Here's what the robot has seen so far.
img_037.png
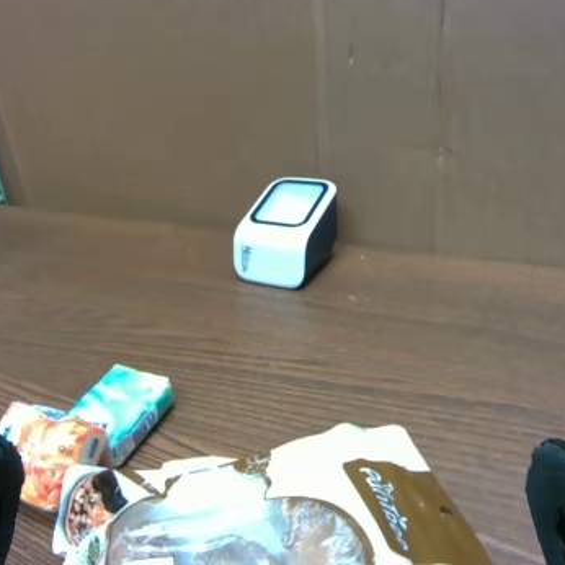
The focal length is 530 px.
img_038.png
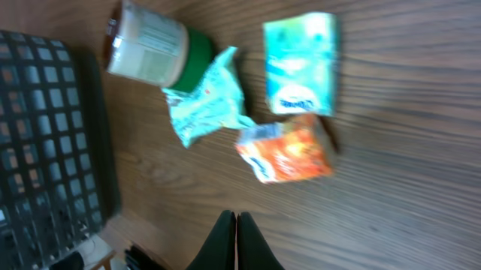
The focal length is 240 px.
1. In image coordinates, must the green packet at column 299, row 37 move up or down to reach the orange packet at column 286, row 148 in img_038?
down
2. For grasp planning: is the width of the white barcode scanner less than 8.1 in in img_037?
yes
